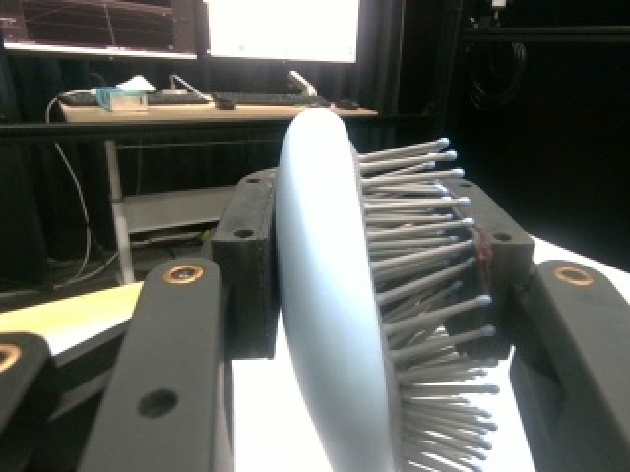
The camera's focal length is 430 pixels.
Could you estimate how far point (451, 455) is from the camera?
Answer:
That's 0.092 m.
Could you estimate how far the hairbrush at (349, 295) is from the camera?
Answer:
That's 0.077 m.
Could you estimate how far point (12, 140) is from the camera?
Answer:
That's 0.941 m.
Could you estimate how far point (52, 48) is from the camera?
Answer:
That's 1.349 m.
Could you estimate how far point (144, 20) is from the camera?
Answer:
That's 1.456 m.
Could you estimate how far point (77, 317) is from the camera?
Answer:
That's 0.433 m.
